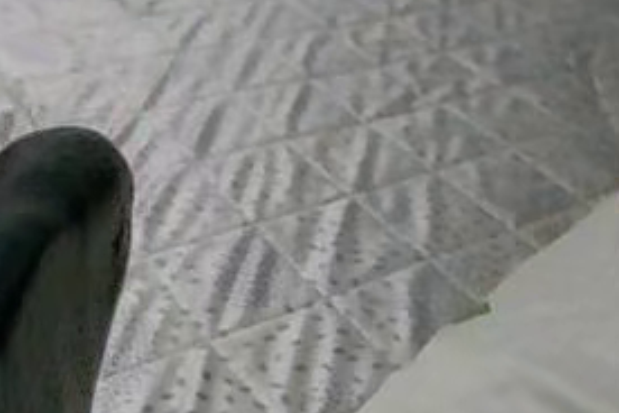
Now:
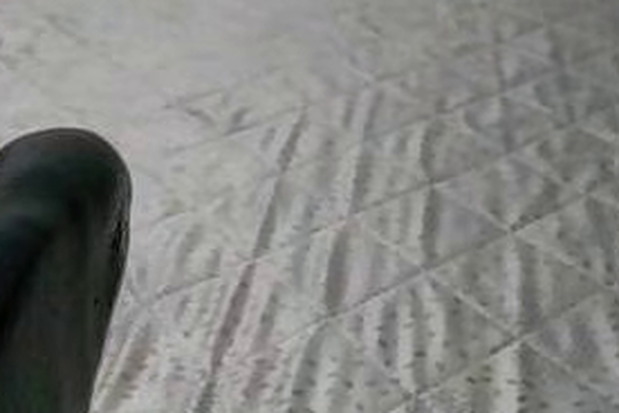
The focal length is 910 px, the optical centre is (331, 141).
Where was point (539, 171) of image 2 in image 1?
[402, 82]
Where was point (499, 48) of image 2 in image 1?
out of view
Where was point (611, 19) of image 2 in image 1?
out of view
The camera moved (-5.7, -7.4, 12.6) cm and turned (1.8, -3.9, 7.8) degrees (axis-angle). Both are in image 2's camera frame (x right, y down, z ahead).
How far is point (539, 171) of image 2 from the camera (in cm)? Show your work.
Match in image 1: (402, 82)
Lens distortion: small
Corrected for the turn = (402, 82) rotated by (-1.8, 3.9, -7.8) degrees = (458, 97)
Shift in x = 458 − 539 = -81 px
Pixels from centre = 458 − 331 = 127 px
Depth = (focal length × move right − pixels from centre × move ahead) / shift = (910 × (-5.7) − 127 × 12.6) / (-81) = (-5187 − 1600.2) / (-81) = -6787.2 / (-81) = 83.8 cm
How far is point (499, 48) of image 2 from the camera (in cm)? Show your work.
Match in image 1: out of view, so can't triangulate
Depth by eye ≈ 106.9 cm
